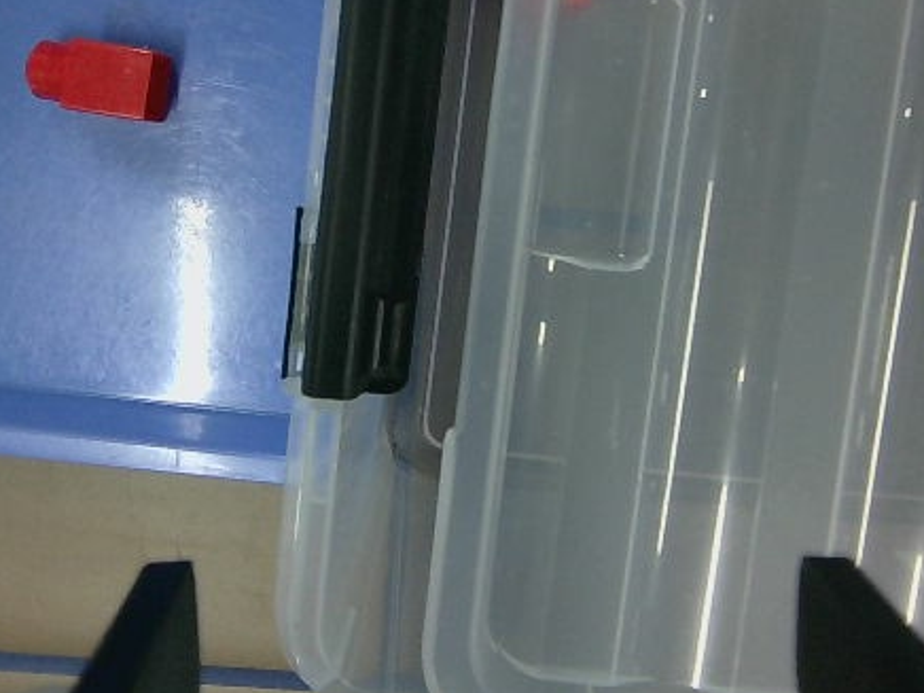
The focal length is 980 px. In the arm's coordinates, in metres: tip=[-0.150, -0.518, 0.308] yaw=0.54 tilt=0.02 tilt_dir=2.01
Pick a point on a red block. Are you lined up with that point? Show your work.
Red block: pixel (90, 75)
Where the gripper would land: (452, 284)
Offset right in the image ≈ -0.159 m
Offset up in the image ≈ 0.099 m
Image right, in the arm's axes = (cos(yaw), sin(yaw)) = (cos(0.54), sin(0.54)) = (0.858, 0.514)
Image up, in the arm's axes = (-sin(yaw), cos(yaw)) = (-0.514, 0.858)
Move = offset right * image right + offset up * image up = -0.159 * (0.858, 0.514) + 0.099 * (-0.514, 0.858) = (-0.187, 0.003) m
New position = tip + move = (-0.150, -0.518) + (-0.187, 0.003) = (-0.337, -0.515) m
Distance to move = sqrt((-0.187)^2 + 0.003^2) = 0.187 m
Lined up (within 0.02 m)? 0.187 >= 0.02, so no
